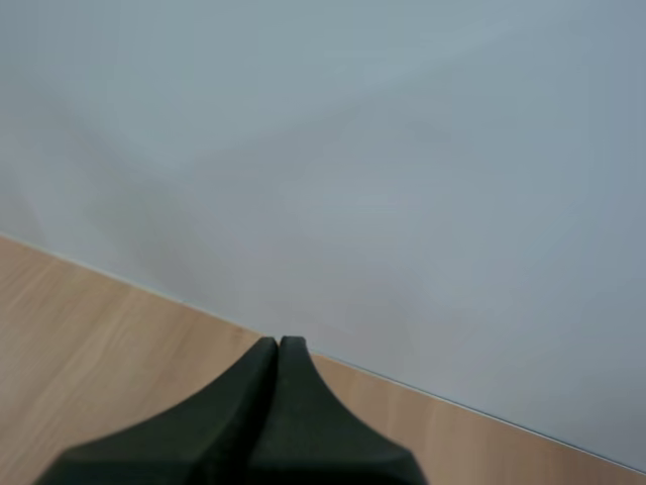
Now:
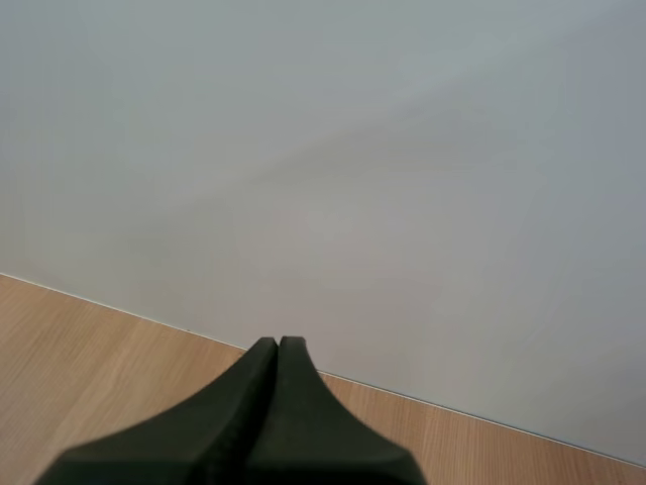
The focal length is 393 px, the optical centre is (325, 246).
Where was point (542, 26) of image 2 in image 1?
out of view
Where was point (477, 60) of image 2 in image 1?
out of view
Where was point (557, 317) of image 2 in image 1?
out of view
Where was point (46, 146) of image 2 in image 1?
[94, 71]
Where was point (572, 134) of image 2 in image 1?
out of view
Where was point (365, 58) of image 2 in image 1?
out of view
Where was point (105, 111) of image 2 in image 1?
[169, 30]
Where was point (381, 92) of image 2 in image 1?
[580, 30]
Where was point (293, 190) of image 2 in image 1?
[399, 161]
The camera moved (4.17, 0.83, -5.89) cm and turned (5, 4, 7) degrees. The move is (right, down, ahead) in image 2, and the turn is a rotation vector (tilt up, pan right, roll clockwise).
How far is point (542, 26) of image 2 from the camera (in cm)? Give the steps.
Match in image 1: out of view, so can't triangulate
Depth ≈ 17.2 cm
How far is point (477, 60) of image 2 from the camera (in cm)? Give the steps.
Match in image 1: out of view, so can't triangulate
Depth ≈ 18.7 cm
